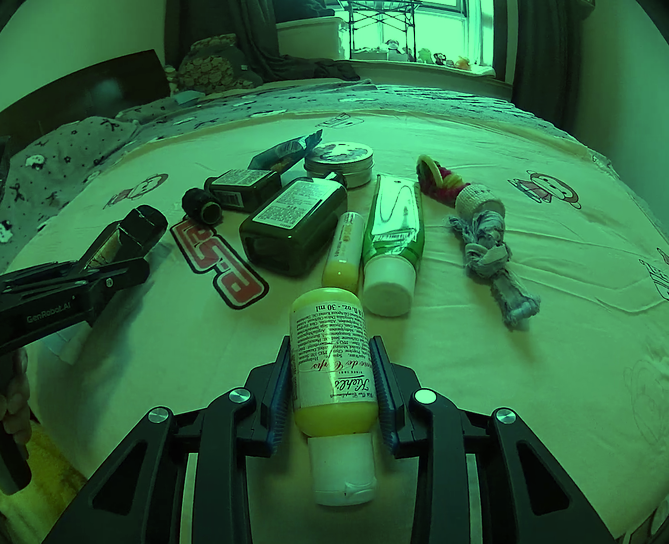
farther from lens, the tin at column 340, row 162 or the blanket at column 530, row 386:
The tin
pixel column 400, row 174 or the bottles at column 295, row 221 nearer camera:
The bottles at column 295, row 221
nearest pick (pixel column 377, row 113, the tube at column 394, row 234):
The tube at column 394, row 234
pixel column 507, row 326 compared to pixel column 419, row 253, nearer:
Pixel column 507, row 326
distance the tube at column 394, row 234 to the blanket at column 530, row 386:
0.119 meters
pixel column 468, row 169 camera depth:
0.282 meters
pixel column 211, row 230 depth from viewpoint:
0.214 meters
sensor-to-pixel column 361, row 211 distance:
0.219 meters
